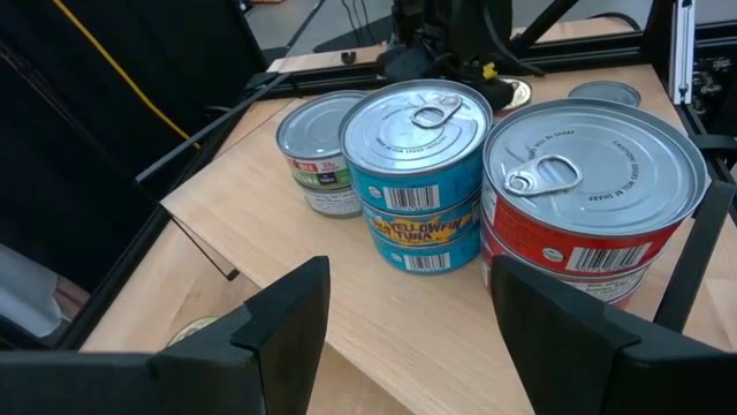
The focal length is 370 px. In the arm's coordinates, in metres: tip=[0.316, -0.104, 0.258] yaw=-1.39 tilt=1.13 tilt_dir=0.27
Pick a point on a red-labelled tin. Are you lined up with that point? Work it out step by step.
Red-labelled tin: at (593, 196)
Where the gripper would land if lowered straight down: (432, 412)
Error right in the picture ≈ 0.078 m
Error up in the picture ≈ 0.051 m
Picture right, in the arm's axes = (cos(yaw), sin(yaw)) = (cos(-1.39), sin(-1.39)) = (0.180, -0.984)
Picture up, in the arm's axes = (-sin(yaw), cos(yaw)) = (0.984, 0.180)
Move = error right × picture right + error up × picture up = 0.078 × (0.180, -0.984) + 0.051 × (0.984, 0.180) = (0.064, -0.068) m
Target = tip + move = (0.316, -0.104) + (0.064, -0.068) = (0.380, -0.172) m
Distance to move = √(0.064² + (-0.068)²) = 0.093 m
Lined up (within 0.02 m)? 0.093 ≥ 0.02, so no
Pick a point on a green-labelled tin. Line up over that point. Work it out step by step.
Green-labelled tin: at (324, 156)
Where the gripper would land if lowered straight down: (432, 412)
Error right in the picture ≈ -0.054 m
Error up in the picture ≈ 0.142 m
Picture right, in the arm's axes = (cos(yaw), sin(yaw)) = (cos(-1.39), sin(-1.39)) = (0.180, -0.984)
Picture up, in the arm's axes = (-sin(yaw), cos(yaw)) = (0.984, 0.180)
Move = error right × picture right + error up × picture up = -0.054 × (0.180, -0.984) + 0.142 × (0.984, 0.180) = (0.130, 0.079) m
Target = tip + move = (0.316, -0.104) + (0.130, 0.079) = (0.446, -0.025) m
Distance to move = √(0.130² + 0.079²) = 0.152 m
Already lined up (within 0.02 m)? 0.152 ≥ 0.02, so no
